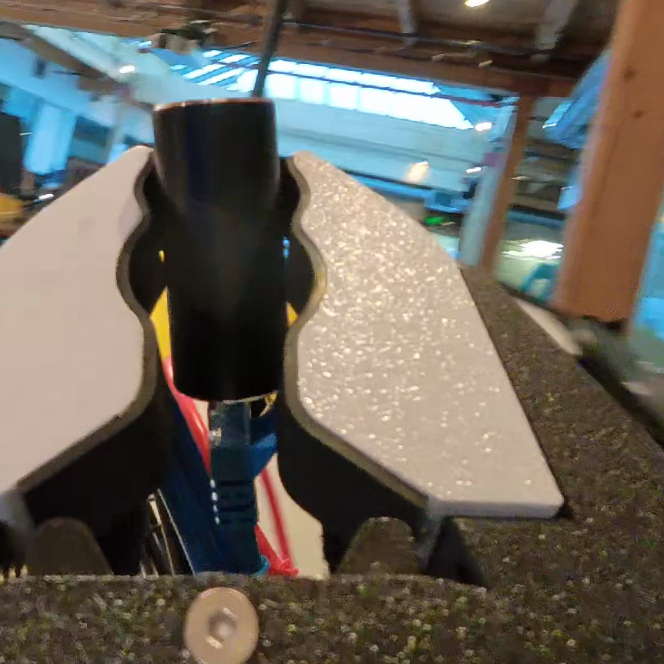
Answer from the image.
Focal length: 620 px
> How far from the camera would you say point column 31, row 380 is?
Roughly 7.3 cm.
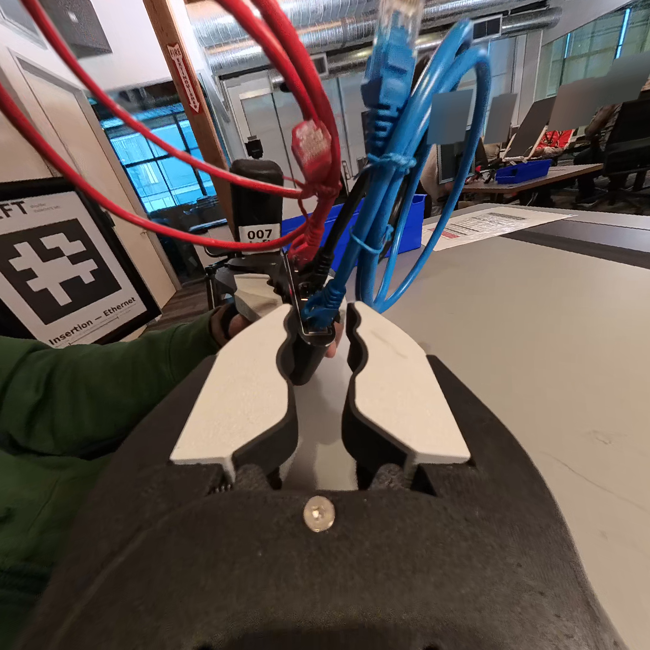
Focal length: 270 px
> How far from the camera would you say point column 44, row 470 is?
Roughly 27.9 cm.
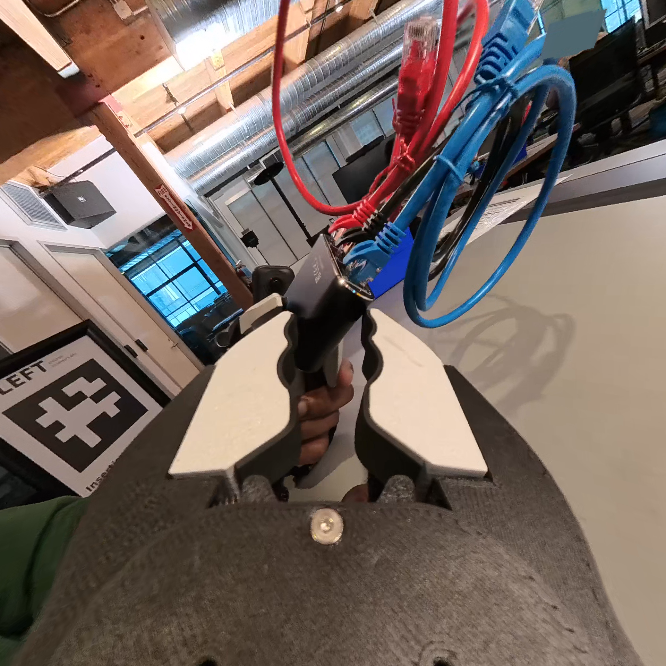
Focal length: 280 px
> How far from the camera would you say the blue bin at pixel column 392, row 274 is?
Roughly 54.6 cm.
